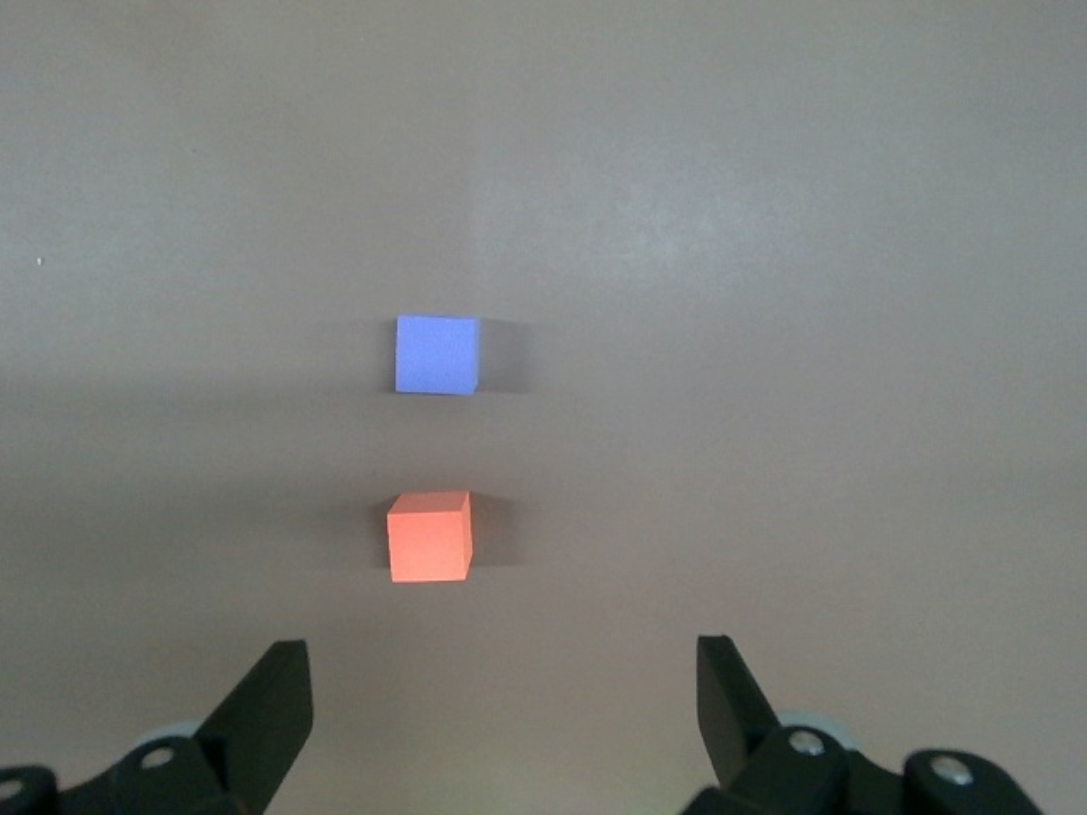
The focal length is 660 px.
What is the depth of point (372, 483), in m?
0.594
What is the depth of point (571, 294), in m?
0.565
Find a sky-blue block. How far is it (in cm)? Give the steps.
Position in the image: (435, 347)
Edge pixels: (396, 355), (478, 355)
Size in the image = 478 − 396 = 82 px
Actual size ≈ 6.4 cm
Distance from the camera = focal length × actual size / size in the image = 660 × 6.4 / 82 = 51.5 cm
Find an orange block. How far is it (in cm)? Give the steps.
Position in the image: (428, 522)
Edge pixels: (428, 492), (431, 580)
Size in the image = √((431 − 428)² + (580 − 492)²) = 88 px
Actual size ≈ 7.6 cm
Distance from the camera = focal length × actual size / size in the image = 660 × 7.6 / 88 = 57.0 cm
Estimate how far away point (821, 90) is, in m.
0.535
